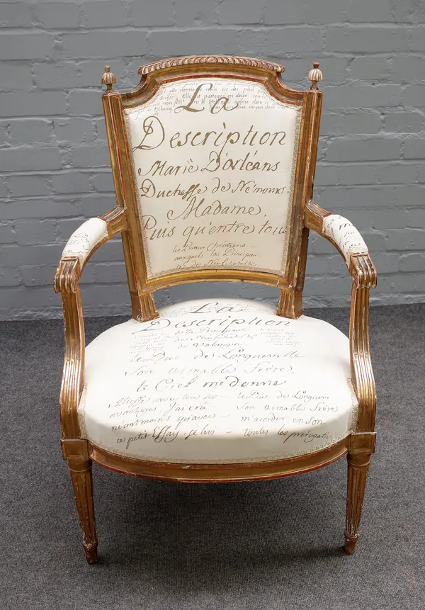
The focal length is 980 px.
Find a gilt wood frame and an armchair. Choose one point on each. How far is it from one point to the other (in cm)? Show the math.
Gilt wood frame: at (146, 304), depth ≈ 210.1 cm
Armchair: at (214, 350), depth ≈ 192.7 cm
Difference across the image ≈ 17.0 cm
Depth difference = 210.1 - 192.7 = 17.4 cm
Total distance = √(difference across the image² + depth difference²) = √(17.0² + 17.4²) = 24.3 cm
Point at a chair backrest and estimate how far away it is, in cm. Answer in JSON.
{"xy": [214, 173], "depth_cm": 208.0}
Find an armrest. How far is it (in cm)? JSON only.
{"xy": [360, 304], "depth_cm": 183.4}
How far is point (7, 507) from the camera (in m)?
2.138
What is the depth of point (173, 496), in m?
2.177
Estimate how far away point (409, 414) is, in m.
2.451
